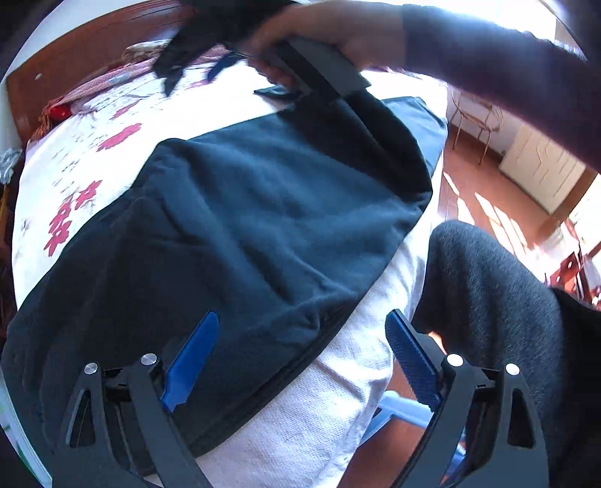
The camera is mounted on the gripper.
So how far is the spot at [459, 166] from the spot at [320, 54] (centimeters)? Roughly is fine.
156 centimeters
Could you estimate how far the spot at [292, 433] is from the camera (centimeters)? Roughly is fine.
12 centimeters
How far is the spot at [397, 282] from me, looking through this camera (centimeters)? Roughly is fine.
19 centimeters
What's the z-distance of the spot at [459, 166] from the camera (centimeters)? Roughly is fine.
121 centimeters
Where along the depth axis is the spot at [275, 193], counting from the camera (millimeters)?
202 millimeters
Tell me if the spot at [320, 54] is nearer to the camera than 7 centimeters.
no
